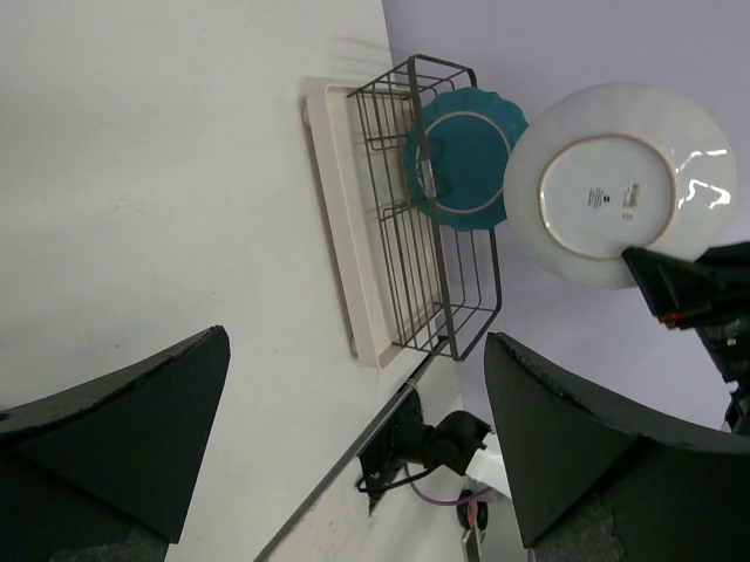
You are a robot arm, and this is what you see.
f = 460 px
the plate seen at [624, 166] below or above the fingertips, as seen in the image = Above.
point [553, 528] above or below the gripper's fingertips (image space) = Below.
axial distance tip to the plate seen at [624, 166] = 28.6 cm.
